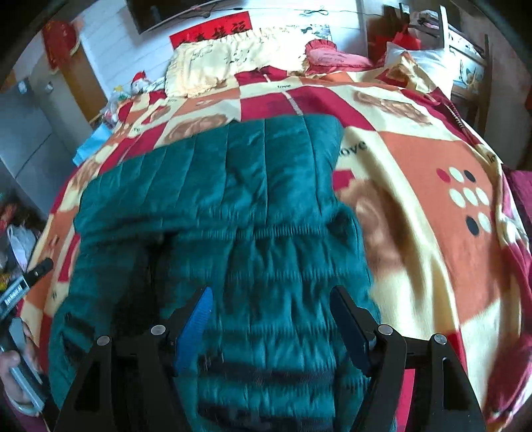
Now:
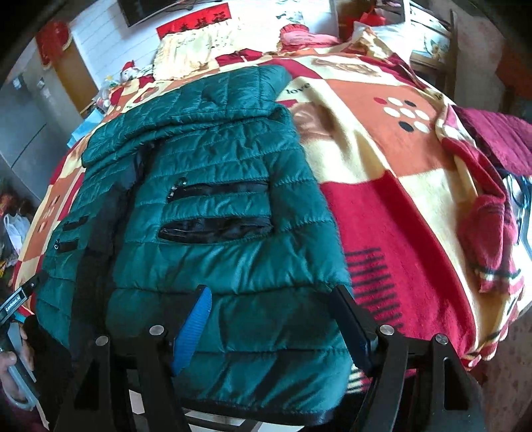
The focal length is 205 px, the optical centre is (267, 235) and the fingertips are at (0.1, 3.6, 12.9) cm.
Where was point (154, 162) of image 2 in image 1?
[167, 281]
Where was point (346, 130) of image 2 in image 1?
[422, 253]
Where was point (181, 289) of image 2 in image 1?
out of view
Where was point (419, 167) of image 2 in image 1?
[481, 303]
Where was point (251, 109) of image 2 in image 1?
[307, 216]
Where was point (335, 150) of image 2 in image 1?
[408, 290]
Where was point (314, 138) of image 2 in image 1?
[385, 270]
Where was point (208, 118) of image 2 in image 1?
[240, 223]
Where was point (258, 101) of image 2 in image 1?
[316, 201]
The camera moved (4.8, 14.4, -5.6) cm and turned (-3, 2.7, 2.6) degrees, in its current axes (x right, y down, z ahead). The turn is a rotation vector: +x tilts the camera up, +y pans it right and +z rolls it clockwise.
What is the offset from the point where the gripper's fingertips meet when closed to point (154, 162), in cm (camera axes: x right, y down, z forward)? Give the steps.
Same point in image 1: (167, 281)
Lens distortion: too large to triangulate
Estimated depth ~ 24.0 cm
Right of the camera ~ -15.8 cm
Down from the camera ~ -10.1 cm
From the fingertips = (right, down, depth) - fingertips = (-15.8, -10.1, 24.0) - (0.1, 3.6, 12.9) = (-15.9, -13.7, 11.1) cm
Between the fingers? no
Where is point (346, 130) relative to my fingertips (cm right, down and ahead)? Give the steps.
Same point in image 1: (422, 253)
Lens distortion: too large to triangulate
Estimated depth ~ 23.1 cm
Right of the camera ~ 10.4 cm
Down from the camera ~ -13.9 cm
From the fingertips = (right, down, depth) - fingertips = (10.4, -13.9, 23.1) - (0.1, 3.6, 12.9) = (10.3, -17.5, 10.2) cm
Between the fingers? no
